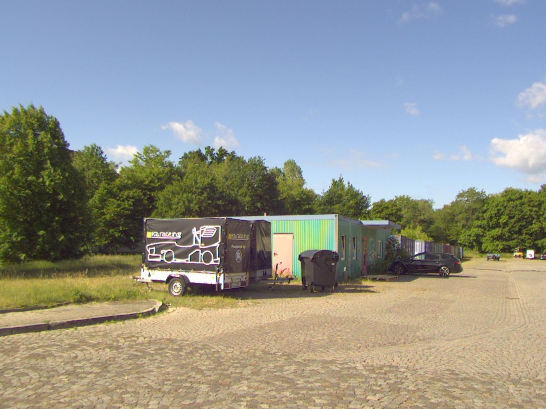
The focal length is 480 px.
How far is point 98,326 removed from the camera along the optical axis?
354 inches

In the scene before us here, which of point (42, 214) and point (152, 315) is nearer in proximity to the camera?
point (152, 315)

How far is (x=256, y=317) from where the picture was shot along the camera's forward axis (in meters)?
10.1

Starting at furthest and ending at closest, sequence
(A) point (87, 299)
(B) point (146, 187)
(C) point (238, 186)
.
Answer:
(B) point (146, 187) > (C) point (238, 186) > (A) point (87, 299)

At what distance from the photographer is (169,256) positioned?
14.7 meters

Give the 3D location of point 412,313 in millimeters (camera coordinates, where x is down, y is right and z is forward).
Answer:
(2414, 3177, 11149)

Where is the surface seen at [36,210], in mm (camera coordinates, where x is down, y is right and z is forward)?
(441, -18493, 36729)

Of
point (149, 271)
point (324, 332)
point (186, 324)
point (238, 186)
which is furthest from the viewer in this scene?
point (238, 186)

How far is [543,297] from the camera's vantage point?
15726 mm

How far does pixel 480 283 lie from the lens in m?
21.5

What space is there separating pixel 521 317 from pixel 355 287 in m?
6.67

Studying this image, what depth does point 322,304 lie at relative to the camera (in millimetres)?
12616

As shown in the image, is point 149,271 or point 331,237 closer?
point 149,271

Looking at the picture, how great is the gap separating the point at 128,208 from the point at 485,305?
52669mm

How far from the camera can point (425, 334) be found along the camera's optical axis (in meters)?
8.73

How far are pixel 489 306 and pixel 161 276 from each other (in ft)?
31.5

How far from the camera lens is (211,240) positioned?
46.5 ft

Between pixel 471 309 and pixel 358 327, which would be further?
pixel 471 309

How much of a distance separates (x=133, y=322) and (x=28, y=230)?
106ft

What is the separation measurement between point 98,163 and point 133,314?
57.3m

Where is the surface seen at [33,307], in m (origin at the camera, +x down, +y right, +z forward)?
(2.22, -5.38, 10.39)

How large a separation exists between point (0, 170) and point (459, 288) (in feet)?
113

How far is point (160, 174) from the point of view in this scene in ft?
244
